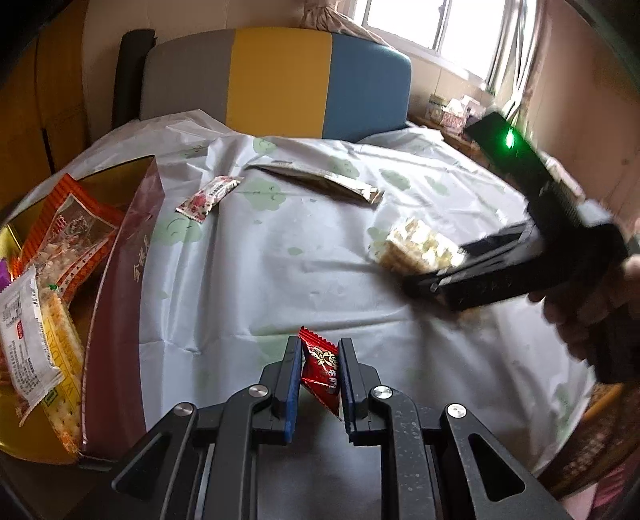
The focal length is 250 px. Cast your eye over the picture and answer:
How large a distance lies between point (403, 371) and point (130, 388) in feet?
0.519

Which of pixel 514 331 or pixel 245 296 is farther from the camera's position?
pixel 514 331

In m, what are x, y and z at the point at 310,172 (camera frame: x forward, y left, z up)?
(0.275, 0.009, 0.128)

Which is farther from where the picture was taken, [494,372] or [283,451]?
[494,372]

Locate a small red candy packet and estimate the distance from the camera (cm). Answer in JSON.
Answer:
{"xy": [322, 374], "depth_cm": 10.2}

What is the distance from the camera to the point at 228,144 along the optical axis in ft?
1.034

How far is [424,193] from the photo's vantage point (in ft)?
1.109

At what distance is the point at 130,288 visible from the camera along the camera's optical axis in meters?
0.119

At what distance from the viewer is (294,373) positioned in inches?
3.50

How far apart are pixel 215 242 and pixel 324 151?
257 mm

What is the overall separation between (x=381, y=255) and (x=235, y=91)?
0.887 metres

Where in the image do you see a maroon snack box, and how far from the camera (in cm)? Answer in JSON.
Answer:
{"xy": [120, 304], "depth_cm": 10.1}

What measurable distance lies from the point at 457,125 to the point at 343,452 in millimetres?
1378

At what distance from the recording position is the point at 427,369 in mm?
143

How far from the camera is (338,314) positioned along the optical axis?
0.162 meters

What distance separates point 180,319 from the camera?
141 mm

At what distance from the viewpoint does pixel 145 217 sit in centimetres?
15.9

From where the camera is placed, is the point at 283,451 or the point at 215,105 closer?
the point at 283,451

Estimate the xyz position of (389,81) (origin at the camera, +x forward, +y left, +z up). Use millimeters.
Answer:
(741, -298, 820)
